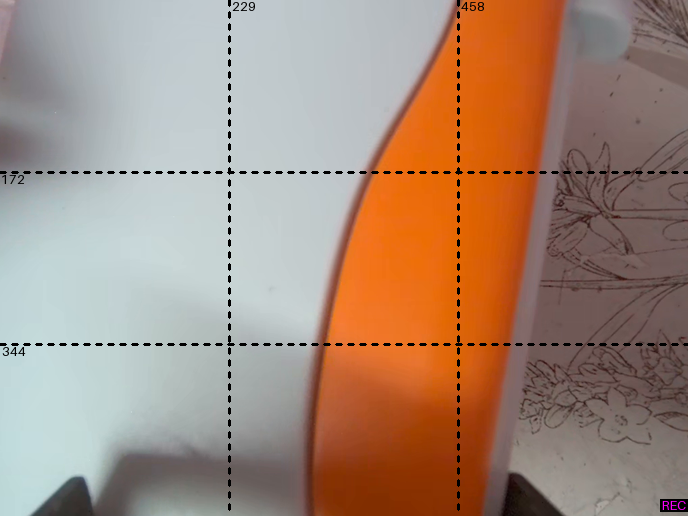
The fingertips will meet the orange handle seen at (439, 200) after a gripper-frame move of 0.9 inches right, 2.4 inches up and 0.3 inches forward.
